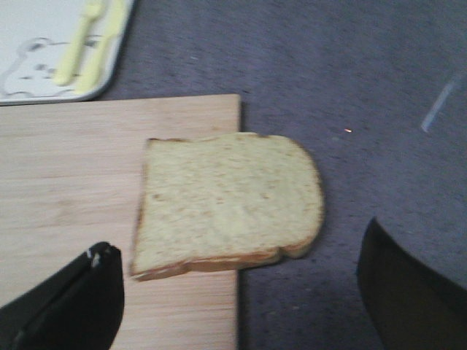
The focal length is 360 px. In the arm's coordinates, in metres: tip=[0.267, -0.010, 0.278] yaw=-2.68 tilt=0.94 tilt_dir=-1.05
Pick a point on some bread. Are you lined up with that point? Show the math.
Bread: at (232, 200)
Where the gripper would land, going straight down: (259, 339)
Error right in the image ≈ -0.015 m
Error up in the image ≈ 0.093 m
Image right, in the arm's axes = (cos(yaw), sin(yaw)) = (cos(-2.68), sin(-2.68)) = (-0.895, -0.445)
Image up, in the arm's axes = (-sin(yaw), cos(yaw)) = (0.445, -0.895)
Move = error right · image right + error up · image up = -0.015 · (-0.895, -0.445) + 0.093 · (0.445, -0.895) = (0.055, -0.077) m
Target = tip + move = (0.267, -0.010) + (0.055, -0.077) = (0.322, -0.087) m
Length of the move = √(0.055² + (-0.077)²) = 0.095 m
Lined up (within 0.02 m)? 0.095 ≥ 0.02, so no
